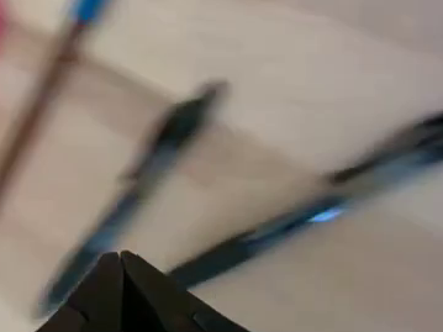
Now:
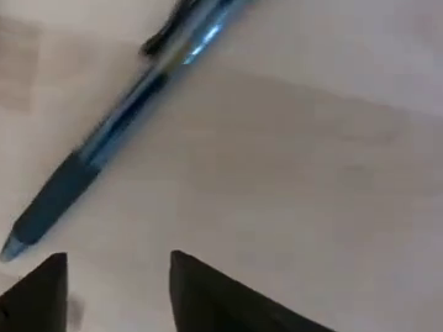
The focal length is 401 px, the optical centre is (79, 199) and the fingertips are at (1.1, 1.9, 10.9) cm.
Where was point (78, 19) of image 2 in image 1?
[282, 140]
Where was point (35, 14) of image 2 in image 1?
[248, 127]
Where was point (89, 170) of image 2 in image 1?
[242, 253]
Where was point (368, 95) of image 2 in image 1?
out of view
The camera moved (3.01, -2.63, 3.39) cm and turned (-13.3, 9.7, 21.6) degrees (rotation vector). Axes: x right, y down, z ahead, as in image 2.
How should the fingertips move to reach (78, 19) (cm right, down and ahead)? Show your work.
Match in image 1: (282, 140)
Lens distortion: small
Corrected for the turn = (282, 140) rotated by (13.3, -9.7, -21.6) degrees = (164, -13)
Disparity in x = 164 − 78 = 86 px
Pixels from centre = 164 − 79 = 85 px
Depth = (focal length × move right − pixels from centre × move ahead) ÷ disparity = (401 × 3.01 − 85 × 3.39) ÷ 86 = (1207.01 − 288.15) ÷ 86 = 918.86 ÷ 86 = 10.7 cm
Right of the camera = (x − centre x) × depth ÷ focal length = (78 − 79) × 10.7 ÷ 401 = 0.0 cm
Down from the camera = (y − centre y) × depth ÷ focal length = (19 − 199) × 10.7 ÷ 401 = -4.8 cm
Offset = (right, down, depth) − fingertips = (0.0, -4.8, 10.7) − (1.1, 1.9, 10.9) = (-1.1, -6.7, -0.2) cm
Would the fingertips close on that exact spot? no
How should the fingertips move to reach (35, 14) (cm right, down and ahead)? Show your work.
Match in image 1: (248, 127)
Lens distortion: small
Corrected for the turn = (248, 127) rotated by (13.3, -9.7, -21.6) degrees = (128, -15)
Disparity in x = 128 − 35 = 93 px
Pixels from centre = 128 − 79 = 49 px
Depth = (focal length × move right − pixels from centre × move ahead) ÷ disparity = (401 × 3.01 − 49 × 3.39) ÷ 93 = (1207.01 − 166.11) ÷ 93 = 1040.9 ÷ 93 = 11.2 cm
Right of the camera = (x − centre x) × depth ÷ focal length = (35 − 79) × 11.2 ÷ 401 = -1.2 cm
Down from the camera = (y − centre y) × depth ÷ focal length = (14 − 199) × 11.2 ÷ 401 = -5.2 cm
Offset = (right, down, depth) − fingertips = (-1.2, -5.2, 11.2) − (1.1, 1.9, 10.9) = (-2.3, -7.1, 0.3) cm
Would the fingertips close on that exact spot? no
